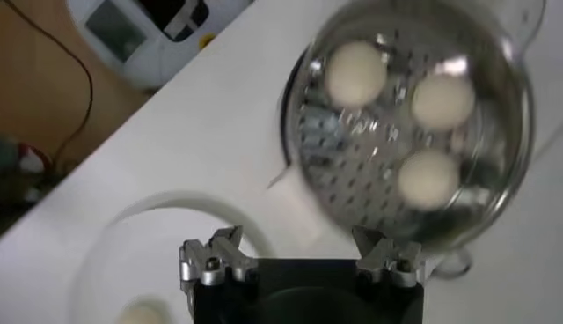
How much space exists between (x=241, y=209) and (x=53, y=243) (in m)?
0.298

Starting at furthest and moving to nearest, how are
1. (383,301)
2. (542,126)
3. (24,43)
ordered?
(24,43) → (542,126) → (383,301)

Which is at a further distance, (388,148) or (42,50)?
(42,50)

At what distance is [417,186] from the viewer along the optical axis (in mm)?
363

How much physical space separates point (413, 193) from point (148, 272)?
42.8cm

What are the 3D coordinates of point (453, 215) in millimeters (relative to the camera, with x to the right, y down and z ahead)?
(217, 64, 373)

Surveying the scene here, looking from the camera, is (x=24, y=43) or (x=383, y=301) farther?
(x=24, y=43)

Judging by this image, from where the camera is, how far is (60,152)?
1.168 m

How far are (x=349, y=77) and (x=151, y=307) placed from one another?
47.0 centimetres

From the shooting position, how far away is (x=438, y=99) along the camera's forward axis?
360 millimetres

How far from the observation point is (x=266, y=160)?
19.99 inches

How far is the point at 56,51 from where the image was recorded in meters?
1.133

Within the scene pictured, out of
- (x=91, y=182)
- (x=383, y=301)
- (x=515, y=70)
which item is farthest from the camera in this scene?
(x=91, y=182)

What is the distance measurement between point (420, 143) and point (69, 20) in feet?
4.471

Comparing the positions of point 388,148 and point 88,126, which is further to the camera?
point 88,126

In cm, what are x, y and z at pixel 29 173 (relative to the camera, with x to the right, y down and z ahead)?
(-102.1, 3.0, 115.7)

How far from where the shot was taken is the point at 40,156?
3.810 feet

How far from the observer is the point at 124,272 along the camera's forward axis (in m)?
0.470

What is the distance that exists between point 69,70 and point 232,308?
4.539 feet

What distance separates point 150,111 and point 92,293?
1.001 ft

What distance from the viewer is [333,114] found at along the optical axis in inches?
14.58

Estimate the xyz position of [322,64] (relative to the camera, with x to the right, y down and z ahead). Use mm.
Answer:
(47, -125, 362)

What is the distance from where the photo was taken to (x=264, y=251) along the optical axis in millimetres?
514
